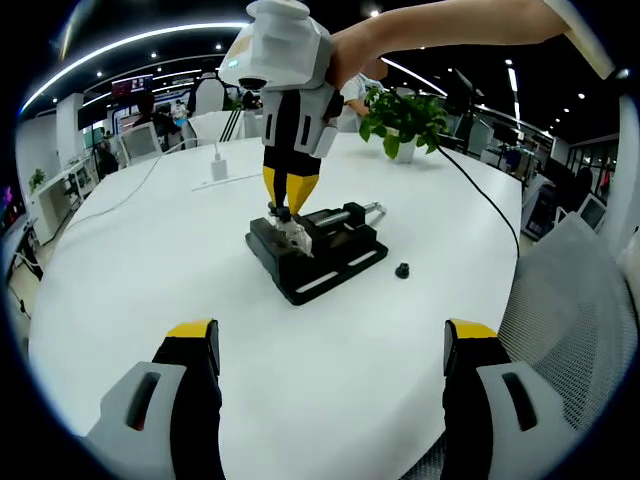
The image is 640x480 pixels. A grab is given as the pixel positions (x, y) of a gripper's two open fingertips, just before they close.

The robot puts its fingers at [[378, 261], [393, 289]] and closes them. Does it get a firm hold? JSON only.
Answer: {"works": false, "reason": "misses"}

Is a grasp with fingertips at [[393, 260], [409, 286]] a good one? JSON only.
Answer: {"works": true}

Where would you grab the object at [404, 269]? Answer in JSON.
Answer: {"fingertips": [[399, 258], [404, 289]]}

